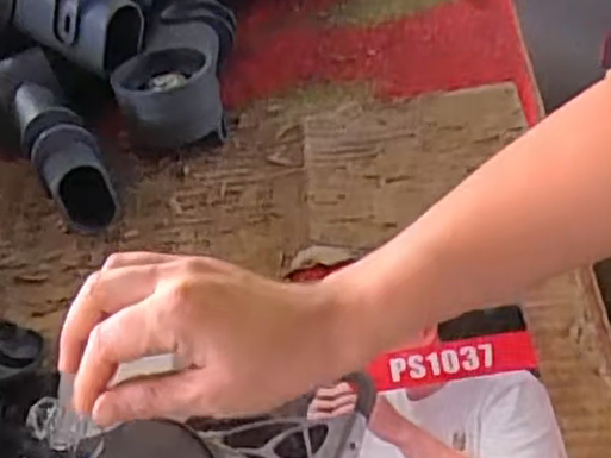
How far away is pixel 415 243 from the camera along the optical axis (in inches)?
15.00

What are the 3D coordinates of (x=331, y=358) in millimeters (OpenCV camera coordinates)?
(11, 57, 368)

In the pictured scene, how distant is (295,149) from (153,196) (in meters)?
0.098

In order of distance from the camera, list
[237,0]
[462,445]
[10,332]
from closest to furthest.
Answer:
[462,445]
[10,332]
[237,0]

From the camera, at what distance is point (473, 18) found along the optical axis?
0.630 meters

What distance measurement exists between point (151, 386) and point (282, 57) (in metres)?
0.325

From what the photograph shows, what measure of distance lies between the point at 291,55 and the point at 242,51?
3.7 cm

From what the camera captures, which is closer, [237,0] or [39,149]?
[39,149]

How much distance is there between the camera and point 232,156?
557 millimetres

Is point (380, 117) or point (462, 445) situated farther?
point (380, 117)

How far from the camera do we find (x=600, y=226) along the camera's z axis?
38.1cm

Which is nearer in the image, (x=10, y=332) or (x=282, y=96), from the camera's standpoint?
(x=10, y=332)

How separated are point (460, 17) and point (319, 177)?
193 mm

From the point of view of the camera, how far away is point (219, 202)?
20.92 inches

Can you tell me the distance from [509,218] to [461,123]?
18.6cm

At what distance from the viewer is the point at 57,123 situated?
50.4cm

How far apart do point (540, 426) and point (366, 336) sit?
0.320 ft

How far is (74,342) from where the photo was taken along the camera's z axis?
37.7 cm

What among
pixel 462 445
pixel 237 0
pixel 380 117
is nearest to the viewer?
pixel 462 445

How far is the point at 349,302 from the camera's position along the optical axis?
0.374 meters

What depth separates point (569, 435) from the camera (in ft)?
1.297

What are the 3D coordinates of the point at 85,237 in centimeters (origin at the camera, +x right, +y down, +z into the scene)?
(-13.9, 0.5, 52.2)

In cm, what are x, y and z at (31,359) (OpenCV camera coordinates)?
(-15.2, 7.3, 45.5)
